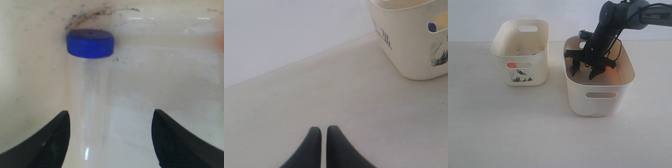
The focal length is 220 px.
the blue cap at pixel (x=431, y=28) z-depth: 35.8 centimeters
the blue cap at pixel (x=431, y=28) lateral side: right
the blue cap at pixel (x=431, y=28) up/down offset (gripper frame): up: 4.8 centimeters
